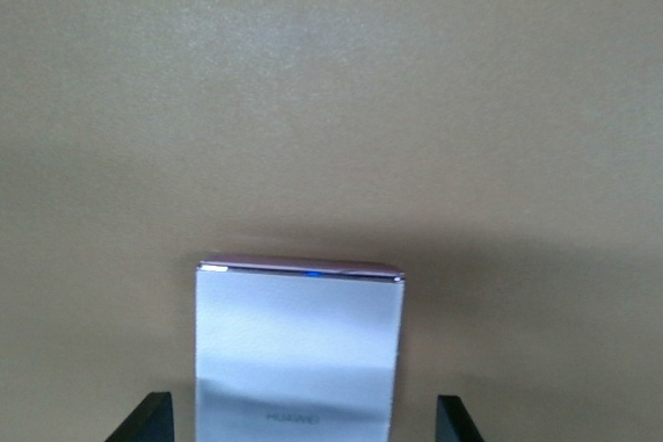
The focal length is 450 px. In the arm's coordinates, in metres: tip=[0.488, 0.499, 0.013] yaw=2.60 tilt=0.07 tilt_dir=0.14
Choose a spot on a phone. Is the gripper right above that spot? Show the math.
Phone: at (298, 369)
Where the gripper would land: (309, 406)
Error right in the picture ~ -0.003 m
Error up in the picture ~ 0.015 m
Picture right, in the arm's axes = (cos(yaw), sin(yaw)) = (cos(2.60), sin(2.60)) = (-0.857, 0.516)
Picture up, in the arm's axes = (-sin(yaw), cos(yaw)) = (-0.516, -0.857)
Move = error right * picture right + error up * picture up = -0.003 * (-0.857, 0.516) + 0.015 * (-0.516, -0.857) = (-0.005, -0.014) m
Target = tip + move = (0.488, 0.499) + (-0.005, -0.014) = (0.483, 0.485) m
Distance to move = sqrt((-0.005)**2 + (-0.014)**2) = 0.015 m
Lined up (within 0.02 m)? 0.015 < 0.02, so yes
